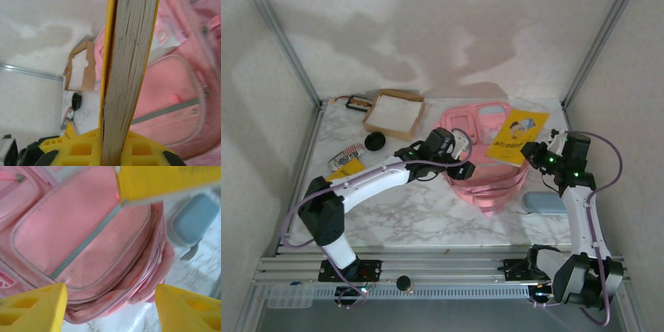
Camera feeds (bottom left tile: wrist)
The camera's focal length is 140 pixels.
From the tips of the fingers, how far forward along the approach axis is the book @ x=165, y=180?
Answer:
6.5 cm
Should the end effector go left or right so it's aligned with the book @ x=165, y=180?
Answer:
right
